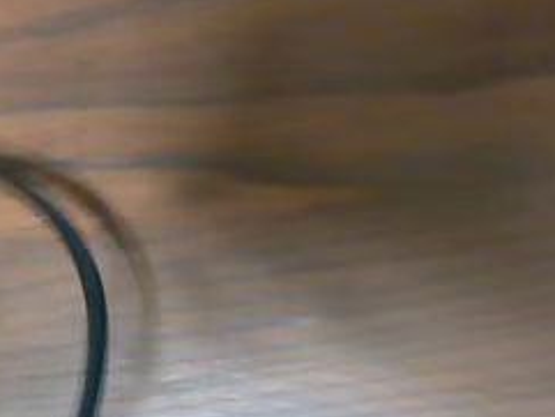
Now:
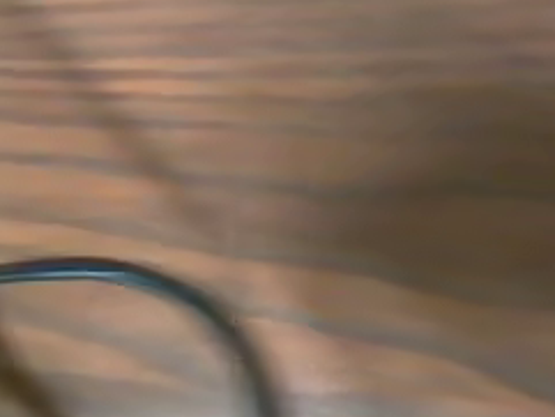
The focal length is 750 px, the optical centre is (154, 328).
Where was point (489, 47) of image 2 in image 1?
out of view
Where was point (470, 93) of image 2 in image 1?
out of view
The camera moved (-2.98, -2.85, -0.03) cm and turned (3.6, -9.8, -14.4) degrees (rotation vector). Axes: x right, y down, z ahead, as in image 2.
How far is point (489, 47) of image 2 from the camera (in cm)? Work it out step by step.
Match in image 1: out of view, so can't triangulate
Depth ≈ 18.0 cm
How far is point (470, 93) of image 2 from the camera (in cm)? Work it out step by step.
Match in image 1: out of view, so can't triangulate
Depth ≈ 18.1 cm
